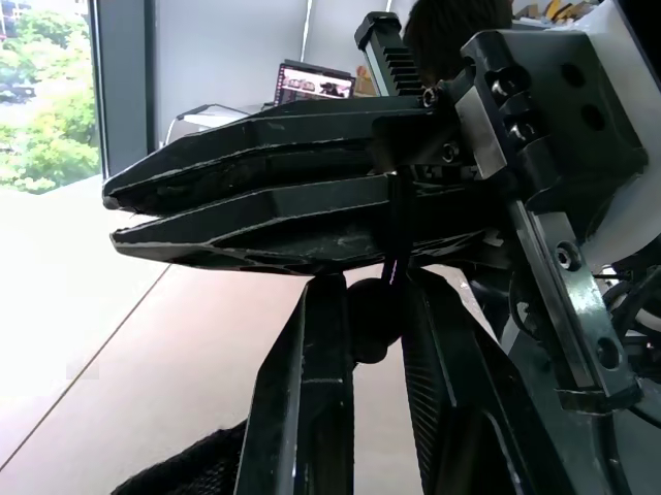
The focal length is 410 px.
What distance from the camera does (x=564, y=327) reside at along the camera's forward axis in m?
0.083

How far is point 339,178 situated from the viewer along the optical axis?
0.087m

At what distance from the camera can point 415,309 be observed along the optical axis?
0.254ft

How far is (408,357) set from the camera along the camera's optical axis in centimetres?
7.8

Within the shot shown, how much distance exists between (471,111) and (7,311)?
0.443 m

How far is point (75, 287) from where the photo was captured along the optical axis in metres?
0.421

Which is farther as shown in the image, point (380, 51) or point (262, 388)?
point (380, 51)

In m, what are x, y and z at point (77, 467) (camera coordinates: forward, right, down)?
(0.262, -0.165, 0.143)

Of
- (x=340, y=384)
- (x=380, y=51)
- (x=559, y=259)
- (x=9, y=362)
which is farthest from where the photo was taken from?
(x=9, y=362)

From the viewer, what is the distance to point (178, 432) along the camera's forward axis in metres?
0.294

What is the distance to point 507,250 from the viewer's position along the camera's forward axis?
97mm

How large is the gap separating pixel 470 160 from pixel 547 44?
0.029 meters

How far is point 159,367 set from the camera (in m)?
0.347

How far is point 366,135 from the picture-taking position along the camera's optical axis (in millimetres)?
87

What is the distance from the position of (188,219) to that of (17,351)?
0.364 metres

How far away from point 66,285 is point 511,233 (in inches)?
17.97

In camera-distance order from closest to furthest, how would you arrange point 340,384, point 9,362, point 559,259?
point 340,384 < point 559,259 < point 9,362

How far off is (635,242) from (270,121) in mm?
95

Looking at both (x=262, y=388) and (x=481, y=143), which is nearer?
(x=262, y=388)

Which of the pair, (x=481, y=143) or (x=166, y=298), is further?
(x=166, y=298)

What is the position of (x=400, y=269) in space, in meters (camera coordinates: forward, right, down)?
(0.088, 0.015, 0.004)

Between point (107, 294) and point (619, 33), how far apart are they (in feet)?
1.483

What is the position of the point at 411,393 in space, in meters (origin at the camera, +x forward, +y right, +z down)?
(0.073, 0.014, 0.026)
